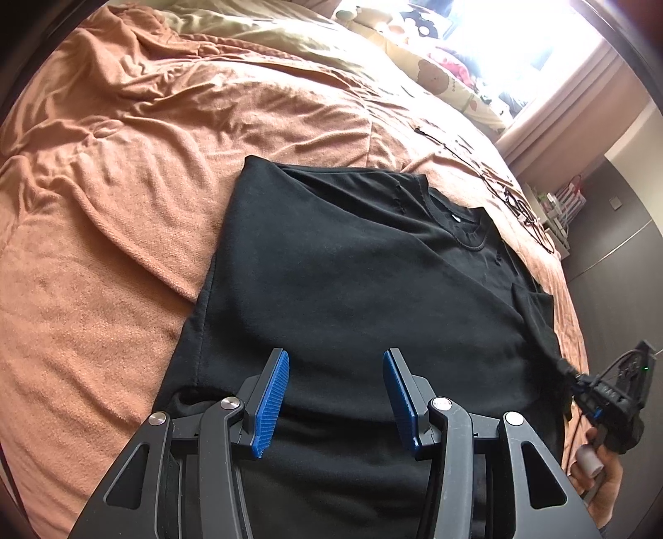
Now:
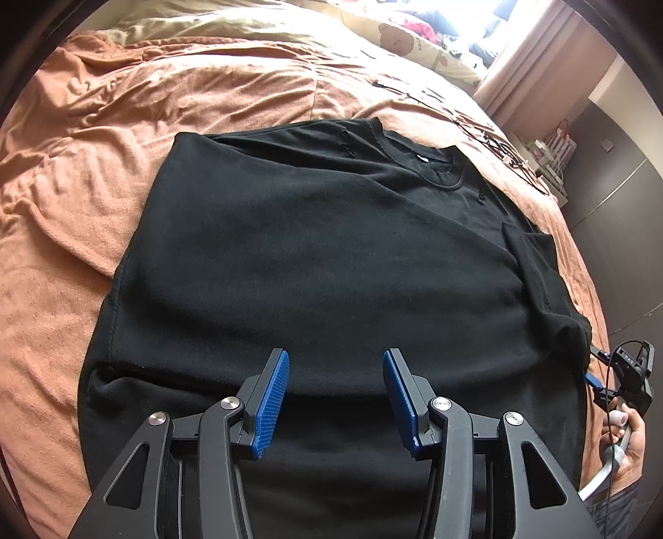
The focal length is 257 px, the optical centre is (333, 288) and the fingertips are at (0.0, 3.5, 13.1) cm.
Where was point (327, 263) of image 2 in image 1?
[389, 314]
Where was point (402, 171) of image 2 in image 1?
[442, 232]
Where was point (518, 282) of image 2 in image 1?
[519, 338]
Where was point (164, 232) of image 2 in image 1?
[252, 265]
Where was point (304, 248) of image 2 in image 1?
[371, 299]
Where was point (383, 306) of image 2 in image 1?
[426, 353]
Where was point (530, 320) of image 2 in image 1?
[525, 371]
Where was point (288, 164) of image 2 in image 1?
[352, 213]
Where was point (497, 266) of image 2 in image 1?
[505, 323]
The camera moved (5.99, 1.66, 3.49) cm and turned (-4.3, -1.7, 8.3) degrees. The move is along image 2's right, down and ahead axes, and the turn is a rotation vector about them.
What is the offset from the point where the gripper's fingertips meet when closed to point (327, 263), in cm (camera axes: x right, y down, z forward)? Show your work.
Match in image 1: (389, 314)
Lens distortion: small
Corrected for the turn = (389, 314) rotated by (4.3, 1.7, -8.3) degrees = (399, 286)
Shift in x = 399 − 327 = 72 px
Pixels from centre = 399 − 333 = 66 px
Depth = (focal length × move right − pixels from centre × move ahead) ÷ shift = (257 × 5.99 − 66 × 3.49) ÷ 72 = (1539.43 − 230.34) ÷ 72 = 1309.09 ÷ 72 = 18.2 cm
Right of the camera = (x − centre x) × depth ÷ focal length = (327 − 333) × 18.2 ÷ 257 = -0.4 cm
Down from the camera = (y − centre y) × depth ÷ focal length = (263 − 288) × 18.2 ÷ 257 = -1.8 cm
From the fingertips = (right, down, depth) − fingertips = (-0.4, -1.8, 18.2) − (0.0, 3.5, 13.1) = (-0.4, -5.3, 5.1) cm
Between the fingers? no
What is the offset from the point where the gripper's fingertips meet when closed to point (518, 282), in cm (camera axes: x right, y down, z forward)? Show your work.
Match in image 1: (519, 338)
Lens distortion: too large to triangulate
Depth by eye ≈ 25.5 cm
Right of the camera ≈ 22.7 cm
Down from the camera ≈ -0.6 cm
From the fingertips = (right, down, depth) − fingertips = (22.7, -0.6, 25.5) − (0.0, 3.5, 13.1) = (22.7, -4.1, 12.4) cm
Between the fingers? no
